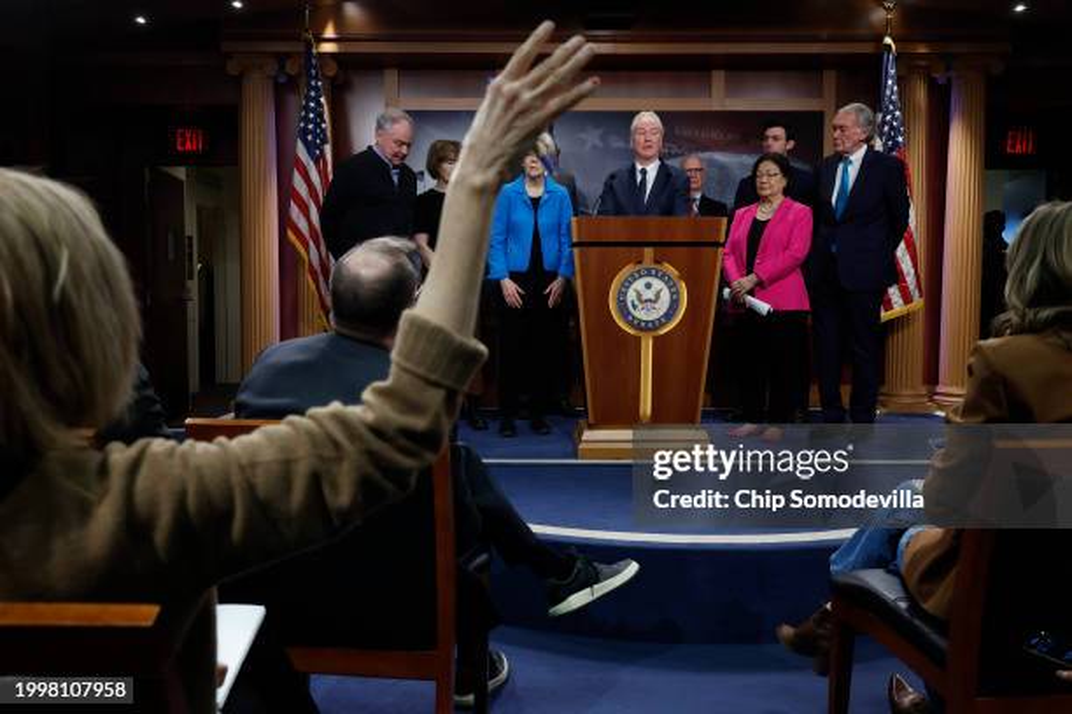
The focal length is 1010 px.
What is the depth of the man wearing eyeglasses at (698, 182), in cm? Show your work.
Opposite edges: (688, 154), (723, 217)
True span ≈ 41.0 cm
Span in pixels = √((723 - 688)² + (217 - 154)²) = 72 px
Depth = focal length × true span / span in pixels = 1010 × 41.0 / 72 = 575.1 cm
